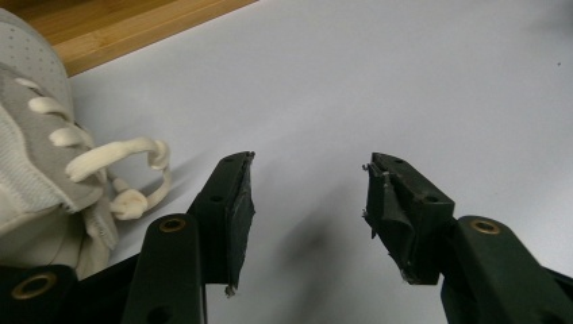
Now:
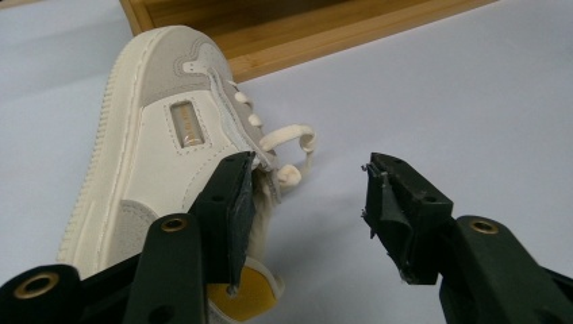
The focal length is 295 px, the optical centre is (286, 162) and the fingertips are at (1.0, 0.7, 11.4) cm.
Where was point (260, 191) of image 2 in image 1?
[85, 232]
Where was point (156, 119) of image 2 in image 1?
out of view
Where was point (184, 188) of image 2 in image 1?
out of view
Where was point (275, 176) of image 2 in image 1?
[104, 209]
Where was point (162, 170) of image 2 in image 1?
out of view
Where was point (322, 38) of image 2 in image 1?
[196, 0]
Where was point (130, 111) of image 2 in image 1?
out of view
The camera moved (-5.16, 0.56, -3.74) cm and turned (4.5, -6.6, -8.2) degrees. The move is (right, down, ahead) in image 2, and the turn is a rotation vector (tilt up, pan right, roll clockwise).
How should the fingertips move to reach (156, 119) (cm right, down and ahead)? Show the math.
In image 1: out of view, so can't triangulate
Depth ~ 13.3 cm
Right of the camera = (x - centre x) * depth / focal length = (156 - 286) * 13.3 / 295 = -5.9 cm
Down from the camera = (y - centre y) * depth / focal length = (119 - 162) * 13.3 / 295 = -1.9 cm
Offset = (right, down, depth) - fingertips = (-5.9, -1.9, 13.3) - (1.0, 0.7, 11.4) = (-6.9, -2.6, 1.9) cm
Would closing now pinch that exact spot? no
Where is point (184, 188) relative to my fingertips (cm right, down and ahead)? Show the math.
In image 1: out of view, so can't triangulate
Depth ~ 10.1 cm
Right of the camera = (x - centre x) * depth / focal length = (184 - 286) * 10.1 / 295 = -3.5 cm
Down from the camera = (y - centre y) * depth / focal length = (188 - 162) * 10.1 / 295 = 0.9 cm
Offset = (right, down, depth) - fingertips = (-3.5, 0.9, 10.1) - (1.0, 0.7, 11.4) = (-4.5, 0.2, -1.3) cm
Would closing now pinch that exact spot? maybe
